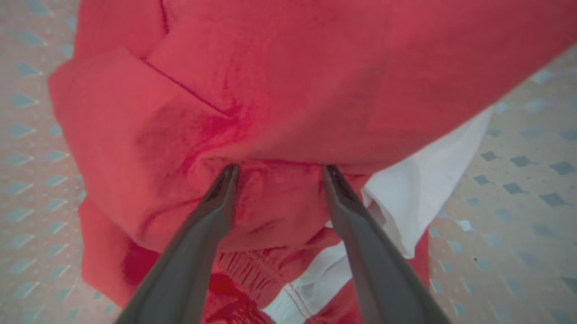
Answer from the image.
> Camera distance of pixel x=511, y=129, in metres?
0.090 metres
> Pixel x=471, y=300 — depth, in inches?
3.7 inches
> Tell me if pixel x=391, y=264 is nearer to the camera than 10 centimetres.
Yes
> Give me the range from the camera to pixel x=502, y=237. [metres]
0.088 metres
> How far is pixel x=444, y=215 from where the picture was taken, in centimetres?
11.9 centimetres
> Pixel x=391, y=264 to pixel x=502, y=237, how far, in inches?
2.6 inches
